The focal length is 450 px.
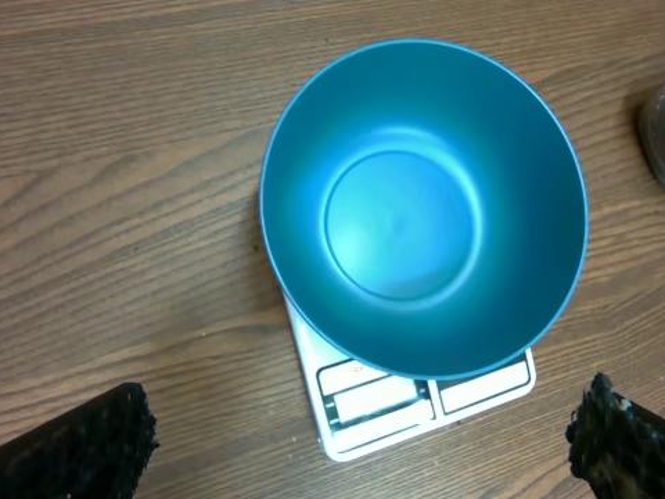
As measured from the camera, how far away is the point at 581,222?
0.730 ft

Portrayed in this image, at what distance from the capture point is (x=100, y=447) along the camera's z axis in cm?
8.3

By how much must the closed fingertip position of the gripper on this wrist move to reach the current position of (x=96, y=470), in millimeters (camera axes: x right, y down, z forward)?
(-50, 6, -11)

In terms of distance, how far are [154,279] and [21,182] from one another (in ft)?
0.318

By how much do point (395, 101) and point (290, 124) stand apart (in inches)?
2.94

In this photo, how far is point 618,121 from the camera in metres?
0.353

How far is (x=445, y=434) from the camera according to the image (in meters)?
0.301

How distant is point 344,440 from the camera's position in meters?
0.277

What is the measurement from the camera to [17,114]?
0.292 m

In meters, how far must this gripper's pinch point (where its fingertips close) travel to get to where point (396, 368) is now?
0.111

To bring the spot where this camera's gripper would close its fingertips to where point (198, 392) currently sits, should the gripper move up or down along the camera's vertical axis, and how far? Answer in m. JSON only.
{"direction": "down", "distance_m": 0.054}

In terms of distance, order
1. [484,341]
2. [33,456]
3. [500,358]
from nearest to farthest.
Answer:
[33,456] < [500,358] < [484,341]

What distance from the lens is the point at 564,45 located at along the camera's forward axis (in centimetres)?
35.5

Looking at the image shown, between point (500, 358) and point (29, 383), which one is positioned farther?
point (29, 383)

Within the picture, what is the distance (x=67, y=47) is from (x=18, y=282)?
150 millimetres

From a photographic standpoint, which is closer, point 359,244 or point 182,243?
point 359,244

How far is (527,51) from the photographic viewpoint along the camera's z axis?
1.145 feet

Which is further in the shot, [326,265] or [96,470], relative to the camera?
[326,265]

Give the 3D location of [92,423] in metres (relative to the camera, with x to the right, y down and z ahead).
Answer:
(-0.041, 0.030, 0.081)

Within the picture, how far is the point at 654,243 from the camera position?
34.3 cm

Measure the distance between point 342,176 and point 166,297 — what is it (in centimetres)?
13.2

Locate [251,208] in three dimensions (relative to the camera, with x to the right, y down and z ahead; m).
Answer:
(-0.053, -0.027, 0.303)

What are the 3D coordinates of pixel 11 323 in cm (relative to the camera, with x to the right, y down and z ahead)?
(-18.5, 4.3, 27.6)

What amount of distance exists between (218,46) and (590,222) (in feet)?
1.003

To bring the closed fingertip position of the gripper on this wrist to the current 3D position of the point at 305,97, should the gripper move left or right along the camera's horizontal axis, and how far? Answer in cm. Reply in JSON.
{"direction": "left", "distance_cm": 2.0}

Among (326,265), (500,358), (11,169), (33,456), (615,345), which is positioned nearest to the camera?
(33,456)

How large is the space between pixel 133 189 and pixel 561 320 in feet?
1.023
